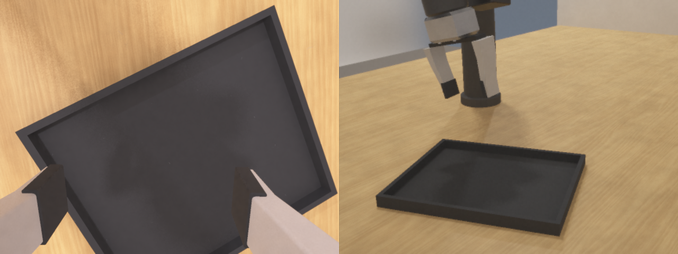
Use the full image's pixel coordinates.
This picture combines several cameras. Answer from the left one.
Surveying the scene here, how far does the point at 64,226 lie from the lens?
235mm

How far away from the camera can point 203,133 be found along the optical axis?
9.64 inches

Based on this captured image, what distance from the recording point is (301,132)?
10.52 inches

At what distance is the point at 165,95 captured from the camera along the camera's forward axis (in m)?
0.23

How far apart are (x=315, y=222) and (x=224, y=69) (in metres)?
0.21

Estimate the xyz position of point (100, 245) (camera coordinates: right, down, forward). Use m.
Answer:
(-0.063, 0.107, 0.231)

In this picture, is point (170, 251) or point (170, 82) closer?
point (170, 82)

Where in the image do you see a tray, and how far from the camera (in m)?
[186, 144], 0.243 m

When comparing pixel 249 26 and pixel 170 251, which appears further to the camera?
pixel 170 251

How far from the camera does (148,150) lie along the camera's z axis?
0.24m

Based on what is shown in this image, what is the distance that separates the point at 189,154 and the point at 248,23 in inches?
5.05

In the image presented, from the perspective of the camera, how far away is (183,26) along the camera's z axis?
8.96 inches

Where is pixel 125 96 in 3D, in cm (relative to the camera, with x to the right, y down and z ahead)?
(-3.8, -2.7, 22.4)

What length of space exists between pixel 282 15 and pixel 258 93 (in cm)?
7.8

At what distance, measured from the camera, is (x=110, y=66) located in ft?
0.72

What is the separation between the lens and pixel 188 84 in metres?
0.23

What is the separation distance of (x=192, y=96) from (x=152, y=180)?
0.09 meters
